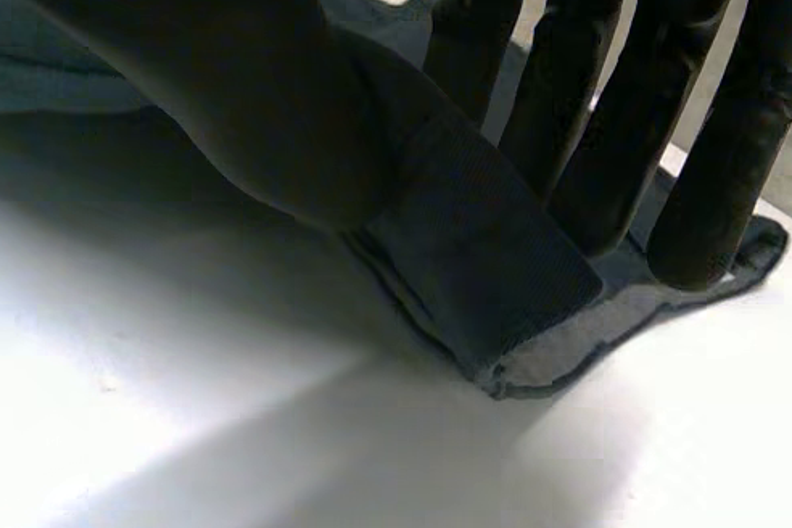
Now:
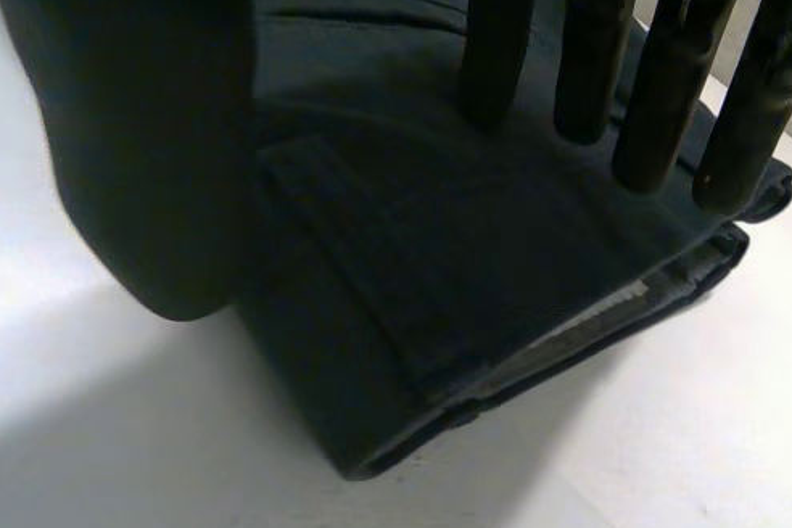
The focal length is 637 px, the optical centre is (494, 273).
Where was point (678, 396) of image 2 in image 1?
out of view
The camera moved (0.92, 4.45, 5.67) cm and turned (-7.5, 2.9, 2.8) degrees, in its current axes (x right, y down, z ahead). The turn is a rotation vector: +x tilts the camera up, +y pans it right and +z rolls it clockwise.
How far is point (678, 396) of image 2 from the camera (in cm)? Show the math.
Same point in image 1: out of view, so can't triangulate
Depth ≈ 19.5 cm
